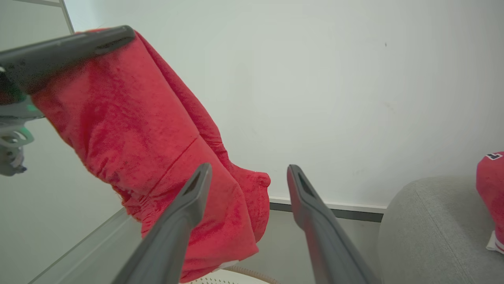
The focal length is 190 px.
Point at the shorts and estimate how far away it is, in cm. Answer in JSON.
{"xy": [149, 138], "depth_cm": 14.1}
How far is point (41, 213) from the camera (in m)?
0.61
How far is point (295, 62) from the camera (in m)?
0.57
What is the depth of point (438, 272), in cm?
24.7
